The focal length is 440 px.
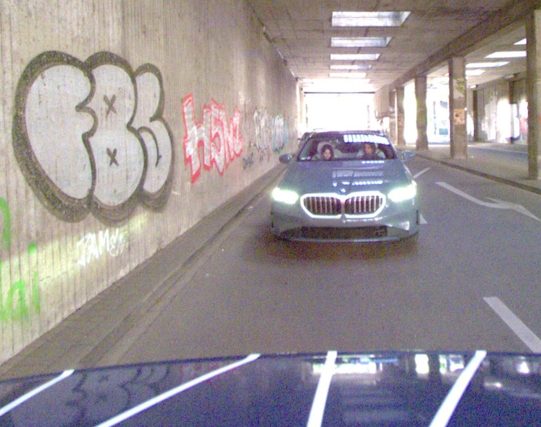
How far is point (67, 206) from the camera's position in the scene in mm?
3887

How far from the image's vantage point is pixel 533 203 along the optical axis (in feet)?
27.1

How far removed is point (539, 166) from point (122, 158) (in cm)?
926

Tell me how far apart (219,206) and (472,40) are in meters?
10.6

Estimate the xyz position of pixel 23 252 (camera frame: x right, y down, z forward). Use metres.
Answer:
(-1.67, 0.23, 3.43)

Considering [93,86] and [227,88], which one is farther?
[227,88]

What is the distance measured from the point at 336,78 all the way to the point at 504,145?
1256 centimetres

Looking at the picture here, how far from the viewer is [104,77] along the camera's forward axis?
14.1 ft

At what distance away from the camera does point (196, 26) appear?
7001 mm

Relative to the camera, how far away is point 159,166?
5698mm

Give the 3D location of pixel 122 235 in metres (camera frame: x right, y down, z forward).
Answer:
(-1.46, 0.19, 4.85)

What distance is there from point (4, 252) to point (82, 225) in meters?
0.89

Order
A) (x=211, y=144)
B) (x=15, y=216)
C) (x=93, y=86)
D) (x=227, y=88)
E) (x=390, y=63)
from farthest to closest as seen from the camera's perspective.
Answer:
(x=390, y=63)
(x=227, y=88)
(x=211, y=144)
(x=93, y=86)
(x=15, y=216)

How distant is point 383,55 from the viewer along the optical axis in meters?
18.7

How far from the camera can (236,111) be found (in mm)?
10191

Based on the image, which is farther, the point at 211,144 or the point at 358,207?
the point at 211,144

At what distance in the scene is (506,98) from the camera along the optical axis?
29.9m

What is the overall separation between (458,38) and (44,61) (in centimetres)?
1515

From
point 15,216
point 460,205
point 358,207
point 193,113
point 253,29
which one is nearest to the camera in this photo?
point 15,216

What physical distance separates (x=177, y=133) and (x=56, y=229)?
2.89 metres

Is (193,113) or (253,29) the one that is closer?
(193,113)

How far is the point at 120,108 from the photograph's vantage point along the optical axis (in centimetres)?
463

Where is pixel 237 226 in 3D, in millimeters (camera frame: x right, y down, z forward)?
(-524, 179, 8125)
